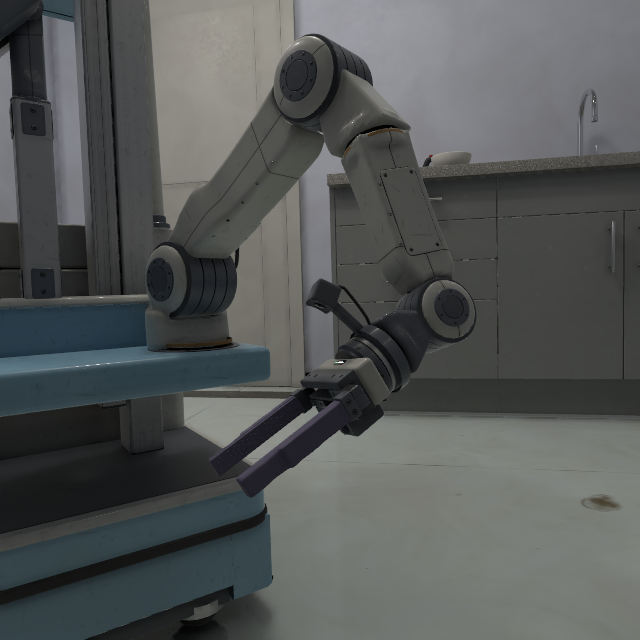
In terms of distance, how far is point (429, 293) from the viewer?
0.498 metres

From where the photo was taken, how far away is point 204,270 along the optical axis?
0.720 metres

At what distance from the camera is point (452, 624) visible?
75.6cm

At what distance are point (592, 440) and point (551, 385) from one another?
0.315m

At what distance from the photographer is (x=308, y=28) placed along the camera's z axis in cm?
251.1

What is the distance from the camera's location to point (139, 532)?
67.3cm

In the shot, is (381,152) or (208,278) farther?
(208,278)

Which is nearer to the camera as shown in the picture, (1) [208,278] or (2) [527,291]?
(1) [208,278]

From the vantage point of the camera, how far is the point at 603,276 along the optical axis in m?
1.779

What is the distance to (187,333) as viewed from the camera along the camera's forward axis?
0.754 m

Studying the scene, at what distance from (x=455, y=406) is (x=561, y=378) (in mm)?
383

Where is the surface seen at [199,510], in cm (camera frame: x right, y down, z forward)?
(-16.6, 26.2, 71.7)

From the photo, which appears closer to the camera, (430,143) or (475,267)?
(475,267)

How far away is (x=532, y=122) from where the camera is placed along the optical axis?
2.340 metres

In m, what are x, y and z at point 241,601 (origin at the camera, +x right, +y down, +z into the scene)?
(-0.125, 0.447, 0.827)

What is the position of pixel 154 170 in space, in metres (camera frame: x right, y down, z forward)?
(-0.318, -0.287, 1.001)

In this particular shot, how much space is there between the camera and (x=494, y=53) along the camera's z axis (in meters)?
2.354

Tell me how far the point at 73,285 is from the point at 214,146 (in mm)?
1883

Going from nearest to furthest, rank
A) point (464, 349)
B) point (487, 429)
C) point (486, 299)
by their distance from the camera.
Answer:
point (487, 429), point (464, 349), point (486, 299)

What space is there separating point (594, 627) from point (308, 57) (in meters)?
0.842

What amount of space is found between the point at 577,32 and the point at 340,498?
225.8 cm

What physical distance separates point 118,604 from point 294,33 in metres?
2.531

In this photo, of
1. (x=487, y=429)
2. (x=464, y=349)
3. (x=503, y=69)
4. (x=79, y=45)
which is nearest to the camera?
(x=79, y=45)
